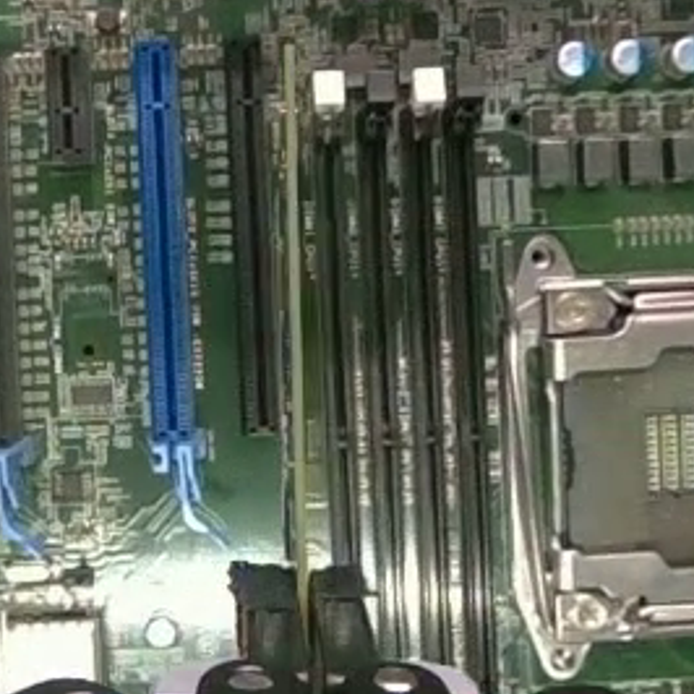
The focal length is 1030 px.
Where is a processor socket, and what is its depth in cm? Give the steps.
Position in the image: (684, 504)
Opposite edges: (673, 275), (692, 632)
Span in pixels = sqrt((692 - 673)^2 + (632 - 275)^2) = 358 px
Physical span ≈ 8.2 cm
Depth = focal length * physical span / span in pixels = 1030 * 8.2 / 358 = 23.6 cm
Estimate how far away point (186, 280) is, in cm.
23.9
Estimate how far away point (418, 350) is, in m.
0.24
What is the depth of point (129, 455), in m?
0.24
